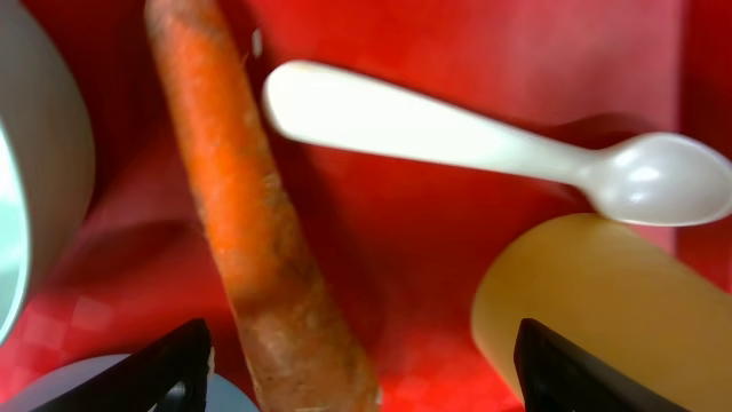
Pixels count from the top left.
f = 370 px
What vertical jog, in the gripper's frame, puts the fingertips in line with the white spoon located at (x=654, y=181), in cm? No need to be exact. The gripper should go 3 centimetres up.
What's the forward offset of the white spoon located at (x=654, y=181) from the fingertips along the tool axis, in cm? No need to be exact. About 4 centimetres.
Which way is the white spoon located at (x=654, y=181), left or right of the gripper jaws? Right, as far as I can tell.
